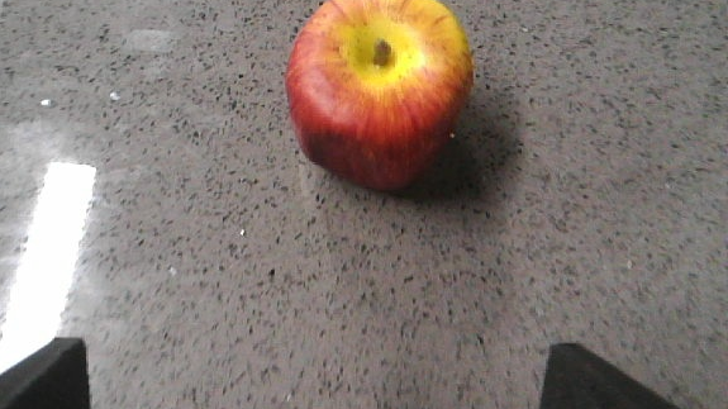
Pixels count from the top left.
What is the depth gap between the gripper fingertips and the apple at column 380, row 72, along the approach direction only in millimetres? roughly 120 millimeters
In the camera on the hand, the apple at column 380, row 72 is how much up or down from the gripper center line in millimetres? 43 millimeters up
